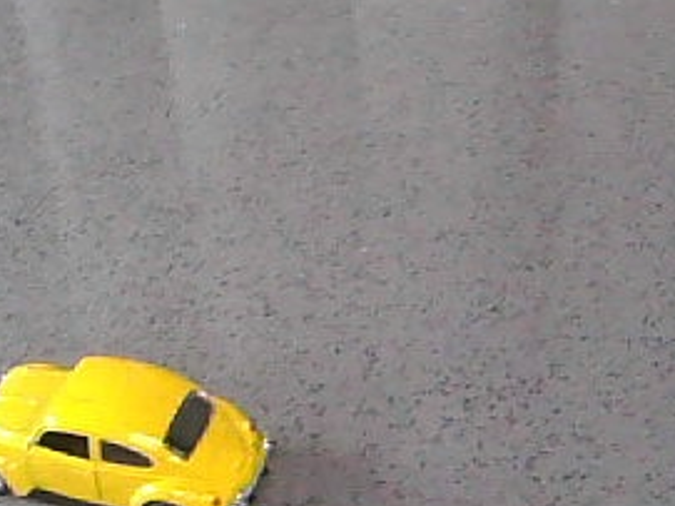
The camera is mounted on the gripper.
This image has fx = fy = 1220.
| point (200, 342) distance from lens | 48.9 centimetres |
| point (544, 13) camera depth | 66.6 centimetres |
| point (566, 415) distance from viewpoint | 44.5 centimetres |
| point (339, 462) z distance from camera | 43.9 centimetres |
| camera range to point (414, 133) | 58.5 centimetres |
| distance camera to point (549, 150) | 56.6 centimetres |
| measured depth of point (315, 18) | 68.0 centimetres |
